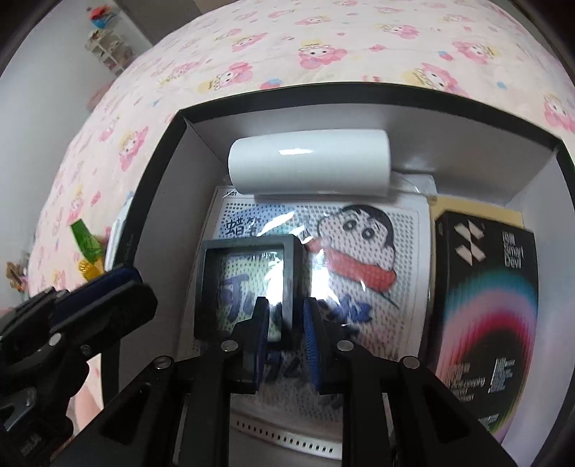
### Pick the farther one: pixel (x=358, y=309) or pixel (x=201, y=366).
pixel (x=358, y=309)

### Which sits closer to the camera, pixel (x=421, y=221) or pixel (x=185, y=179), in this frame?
pixel (x=421, y=221)

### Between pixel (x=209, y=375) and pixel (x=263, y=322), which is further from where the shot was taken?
pixel (x=263, y=322)

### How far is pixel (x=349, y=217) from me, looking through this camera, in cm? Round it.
14

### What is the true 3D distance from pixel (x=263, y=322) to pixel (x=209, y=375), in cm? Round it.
4

